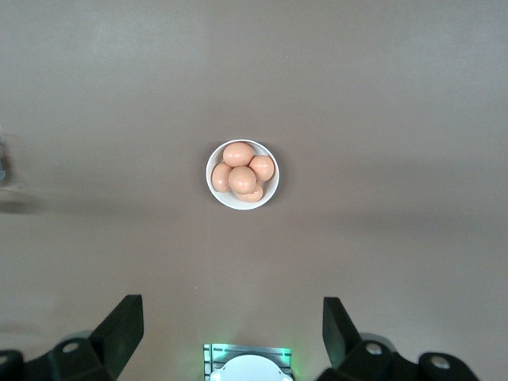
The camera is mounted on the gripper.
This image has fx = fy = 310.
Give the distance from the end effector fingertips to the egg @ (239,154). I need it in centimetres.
about 34.4cm

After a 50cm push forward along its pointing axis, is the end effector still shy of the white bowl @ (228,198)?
no

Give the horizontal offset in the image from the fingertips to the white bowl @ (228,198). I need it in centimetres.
3.3cm left

